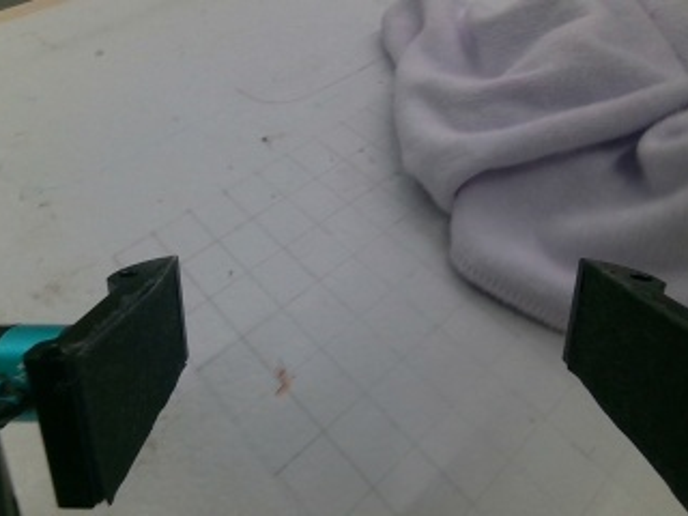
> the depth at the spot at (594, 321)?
~9.4 cm
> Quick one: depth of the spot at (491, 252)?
~19.8 cm
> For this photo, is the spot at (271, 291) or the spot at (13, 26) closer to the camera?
the spot at (271, 291)
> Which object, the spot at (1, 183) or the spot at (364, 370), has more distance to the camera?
the spot at (1, 183)
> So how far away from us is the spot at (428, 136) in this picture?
~21.9 cm
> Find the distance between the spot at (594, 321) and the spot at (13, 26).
~42.0 cm
